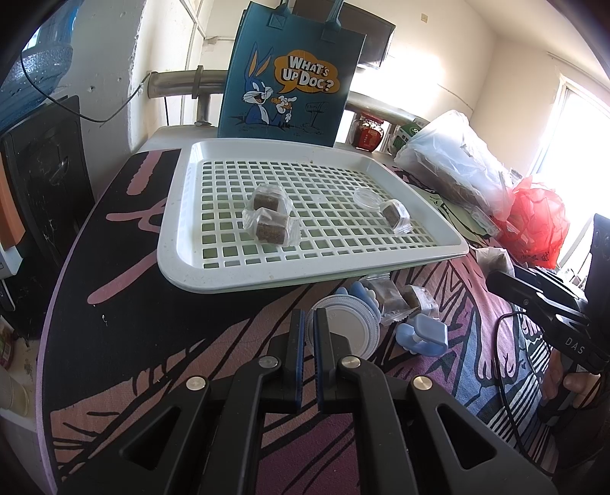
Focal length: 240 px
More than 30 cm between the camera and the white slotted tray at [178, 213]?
No.
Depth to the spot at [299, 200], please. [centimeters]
The depth is 25.5 cm.
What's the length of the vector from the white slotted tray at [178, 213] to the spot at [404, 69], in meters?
Close to 2.068 m.
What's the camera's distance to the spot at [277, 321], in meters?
About 0.154 m.
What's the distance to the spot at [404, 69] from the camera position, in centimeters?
The depth is 131.1 cm.
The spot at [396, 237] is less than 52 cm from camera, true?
Yes.
